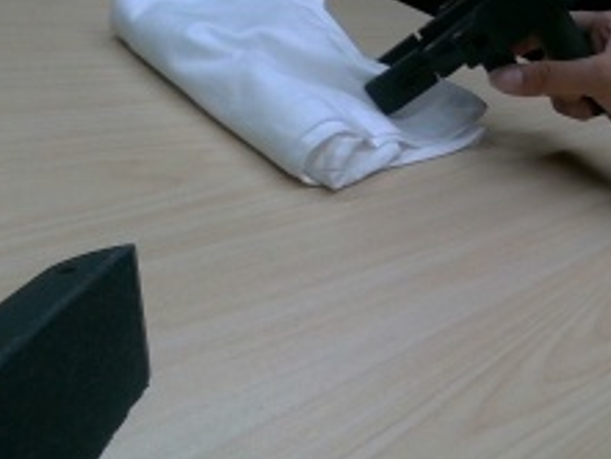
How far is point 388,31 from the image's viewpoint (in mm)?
584

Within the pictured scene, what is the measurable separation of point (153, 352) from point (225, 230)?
7.2cm

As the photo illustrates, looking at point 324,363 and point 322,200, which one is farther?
point 322,200

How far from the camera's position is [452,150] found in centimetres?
35.6

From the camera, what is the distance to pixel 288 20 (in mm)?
376

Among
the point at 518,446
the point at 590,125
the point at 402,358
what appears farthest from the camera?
the point at 590,125

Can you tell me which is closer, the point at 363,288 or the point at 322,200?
the point at 363,288

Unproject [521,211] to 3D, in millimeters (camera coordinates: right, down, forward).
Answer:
(116, -10, 310)

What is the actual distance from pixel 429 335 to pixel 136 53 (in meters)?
0.27

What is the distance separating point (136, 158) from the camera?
28.4 centimetres

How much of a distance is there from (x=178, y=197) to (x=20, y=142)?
0.08m

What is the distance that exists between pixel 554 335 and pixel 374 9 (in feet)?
1.71

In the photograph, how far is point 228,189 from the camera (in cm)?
27.4

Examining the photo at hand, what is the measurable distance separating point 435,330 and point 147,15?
0.28 meters

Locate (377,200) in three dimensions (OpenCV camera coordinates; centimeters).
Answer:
(3.6, -1.4, 29.1)

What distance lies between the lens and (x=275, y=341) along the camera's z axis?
0.652ft

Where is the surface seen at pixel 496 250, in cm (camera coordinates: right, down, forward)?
(8.9, 1.0, 27.2)

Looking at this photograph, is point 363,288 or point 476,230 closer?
point 363,288

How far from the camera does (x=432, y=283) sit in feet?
0.79

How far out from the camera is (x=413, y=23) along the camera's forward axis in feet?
2.09

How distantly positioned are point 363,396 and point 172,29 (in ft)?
0.86

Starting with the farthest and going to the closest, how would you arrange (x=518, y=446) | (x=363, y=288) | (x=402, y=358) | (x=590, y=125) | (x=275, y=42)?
(x=590, y=125)
(x=275, y=42)
(x=363, y=288)
(x=402, y=358)
(x=518, y=446)

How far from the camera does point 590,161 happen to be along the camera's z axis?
394 millimetres
